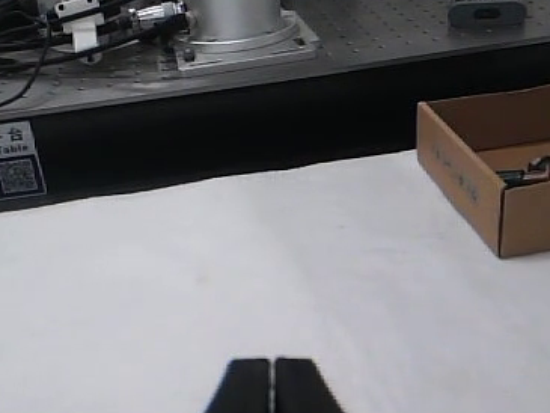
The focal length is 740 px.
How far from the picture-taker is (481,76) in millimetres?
662

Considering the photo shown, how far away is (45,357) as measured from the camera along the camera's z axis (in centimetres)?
42.1

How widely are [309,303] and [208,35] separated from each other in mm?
337

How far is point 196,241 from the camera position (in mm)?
518

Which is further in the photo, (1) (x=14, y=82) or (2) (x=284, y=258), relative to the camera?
(1) (x=14, y=82)

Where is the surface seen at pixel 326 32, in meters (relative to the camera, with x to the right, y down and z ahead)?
(0.050, -0.172, 0.736)

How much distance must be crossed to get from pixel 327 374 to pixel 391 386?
0.033m

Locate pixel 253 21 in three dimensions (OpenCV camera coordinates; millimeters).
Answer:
(-19, -169, 684)

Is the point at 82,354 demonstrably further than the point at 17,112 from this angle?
No

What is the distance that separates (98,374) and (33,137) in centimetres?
29.9

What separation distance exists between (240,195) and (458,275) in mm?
191

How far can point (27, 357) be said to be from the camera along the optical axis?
0.423 meters

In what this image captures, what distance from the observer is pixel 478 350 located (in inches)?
15.45

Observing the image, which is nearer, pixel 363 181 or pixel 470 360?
pixel 470 360

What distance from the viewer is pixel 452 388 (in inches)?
14.56

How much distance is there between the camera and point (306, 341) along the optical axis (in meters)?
0.412

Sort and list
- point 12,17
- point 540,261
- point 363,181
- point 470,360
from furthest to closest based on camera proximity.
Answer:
point 12,17 → point 363,181 → point 540,261 → point 470,360

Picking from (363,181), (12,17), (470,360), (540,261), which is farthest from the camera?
(12,17)

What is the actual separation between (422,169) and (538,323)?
201 mm

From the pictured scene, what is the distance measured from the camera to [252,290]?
0.461 metres

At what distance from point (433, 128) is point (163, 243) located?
21.3 centimetres

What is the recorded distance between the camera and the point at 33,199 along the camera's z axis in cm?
65.8

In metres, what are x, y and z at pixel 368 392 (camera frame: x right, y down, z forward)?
(0.047, 0.093, 0.373)
